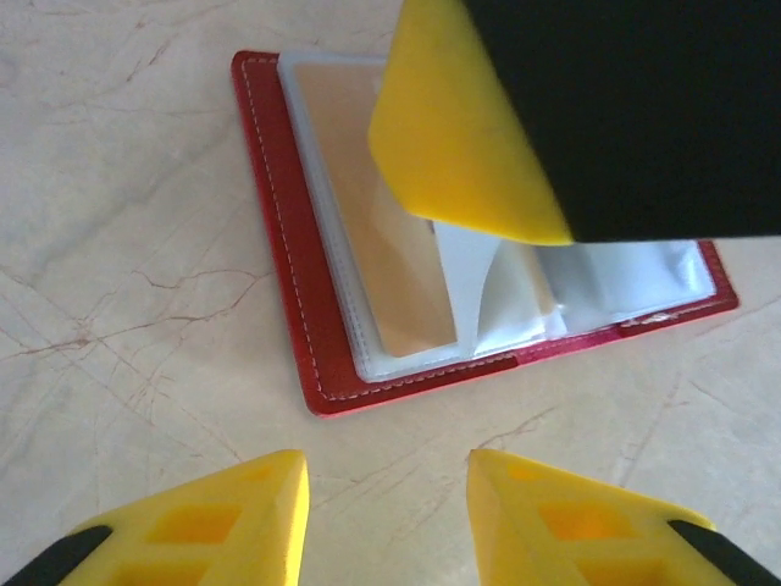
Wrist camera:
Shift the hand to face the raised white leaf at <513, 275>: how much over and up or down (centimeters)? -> right 3.6 cm / up 1.8 cm
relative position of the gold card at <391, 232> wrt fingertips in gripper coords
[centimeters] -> right 0.1 cm / up 3.1 cm / forward 5.4 cm
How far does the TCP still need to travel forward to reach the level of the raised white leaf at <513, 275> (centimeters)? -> approximately 5.5 cm
